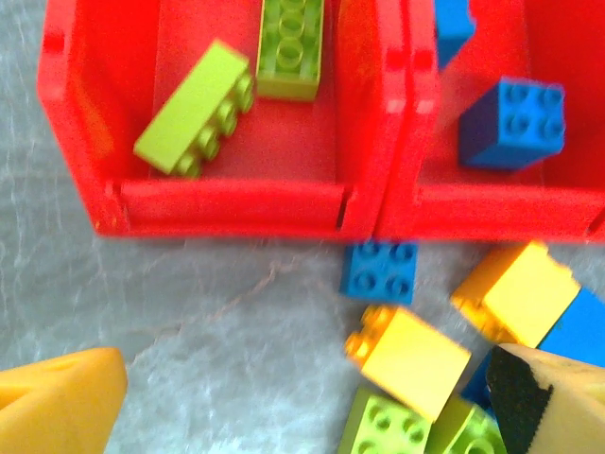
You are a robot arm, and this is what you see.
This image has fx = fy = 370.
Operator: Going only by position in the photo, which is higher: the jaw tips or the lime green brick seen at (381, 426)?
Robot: the jaw tips
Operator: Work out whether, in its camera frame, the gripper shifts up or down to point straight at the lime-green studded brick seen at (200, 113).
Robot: up
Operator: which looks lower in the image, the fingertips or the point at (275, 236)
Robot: the fingertips
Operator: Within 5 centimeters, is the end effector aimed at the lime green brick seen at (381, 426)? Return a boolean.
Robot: false
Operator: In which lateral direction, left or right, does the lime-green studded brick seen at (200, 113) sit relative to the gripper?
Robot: left
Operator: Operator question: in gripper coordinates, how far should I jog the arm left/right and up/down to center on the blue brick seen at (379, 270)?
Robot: right 3.6 centimeters / down 2.3 centimeters
